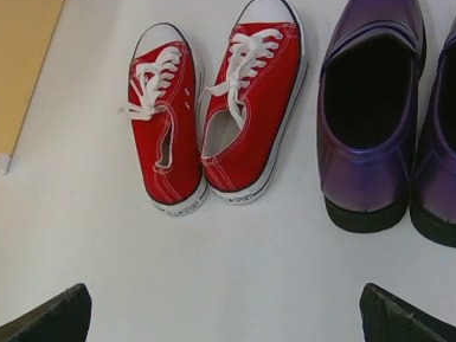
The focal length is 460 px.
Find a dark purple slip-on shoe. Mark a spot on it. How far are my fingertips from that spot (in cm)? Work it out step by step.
Where the fingertips would meet: pixel (222, 294), depth ≈ 14.9 cm
Dark purple slip-on shoe: pixel (371, 69), depth ≈ 38.8 cm
Ahead = object depth - fingertip depth = 38.8 - 14.9 = 23.9 cm
Right of the fingertips ≈ 12.2 cm
Down from the fingertips ≈ -15.6 cm
Total distance = √(ahead² + right² + down²) = √(23.9² + 12.2² + (-15.6)²) = 31.0 cm
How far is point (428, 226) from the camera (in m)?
0.373
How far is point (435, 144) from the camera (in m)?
0.319
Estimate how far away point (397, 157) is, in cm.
33.0
